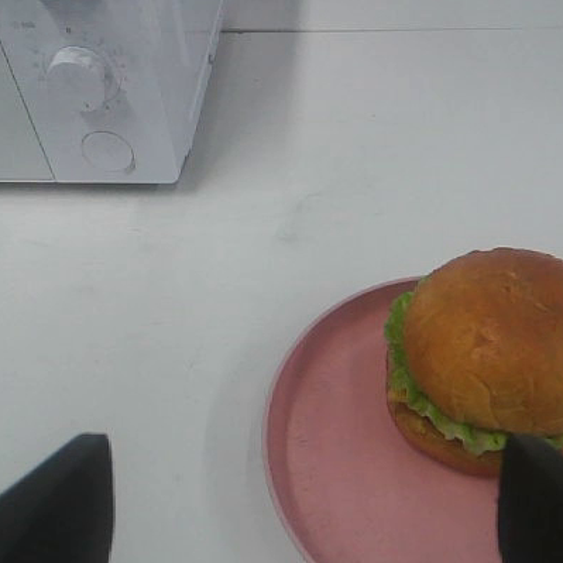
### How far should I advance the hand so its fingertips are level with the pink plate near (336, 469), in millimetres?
about 220 mm

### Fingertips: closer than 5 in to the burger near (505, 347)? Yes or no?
no

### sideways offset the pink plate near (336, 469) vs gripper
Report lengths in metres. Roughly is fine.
right by 0.02 m

